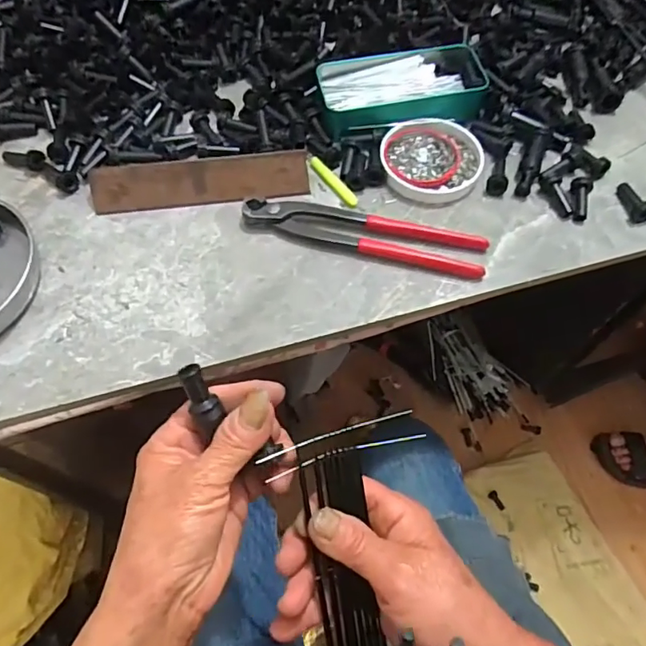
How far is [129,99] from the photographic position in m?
0.500

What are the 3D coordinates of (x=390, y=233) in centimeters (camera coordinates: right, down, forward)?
(5.6, -7.5, 42.9)

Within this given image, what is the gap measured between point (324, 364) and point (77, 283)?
2.217 feet

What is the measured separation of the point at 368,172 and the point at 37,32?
1.230ft

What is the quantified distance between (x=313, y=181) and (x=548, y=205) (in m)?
0.208

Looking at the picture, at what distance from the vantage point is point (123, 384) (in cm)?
37.1

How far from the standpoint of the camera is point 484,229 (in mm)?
444

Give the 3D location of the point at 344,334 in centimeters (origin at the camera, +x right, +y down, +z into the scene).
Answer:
(1.7, 0.9, 40.9)

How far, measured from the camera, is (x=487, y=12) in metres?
0.595

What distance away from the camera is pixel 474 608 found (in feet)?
0.859

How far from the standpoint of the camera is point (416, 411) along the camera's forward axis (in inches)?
47.76

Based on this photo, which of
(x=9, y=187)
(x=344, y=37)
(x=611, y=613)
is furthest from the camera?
(x=611, y=613)

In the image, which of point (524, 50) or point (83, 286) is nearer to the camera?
point (83, 286)

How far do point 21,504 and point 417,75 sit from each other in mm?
766

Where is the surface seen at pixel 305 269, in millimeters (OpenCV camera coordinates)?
(-14, -44, 420)

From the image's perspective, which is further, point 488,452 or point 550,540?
point 488,452

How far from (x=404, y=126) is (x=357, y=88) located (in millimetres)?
59

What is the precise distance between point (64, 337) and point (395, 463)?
36.3 centimetres

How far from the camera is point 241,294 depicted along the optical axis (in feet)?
1.338

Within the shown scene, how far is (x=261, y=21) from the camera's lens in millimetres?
549

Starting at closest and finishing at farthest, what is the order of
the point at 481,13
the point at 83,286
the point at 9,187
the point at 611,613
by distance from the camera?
the point at 83,286
the point at 9,187
the point at 481,13
the point at 611,613

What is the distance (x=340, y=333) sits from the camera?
0.407m

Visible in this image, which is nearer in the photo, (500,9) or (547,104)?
(547,104)
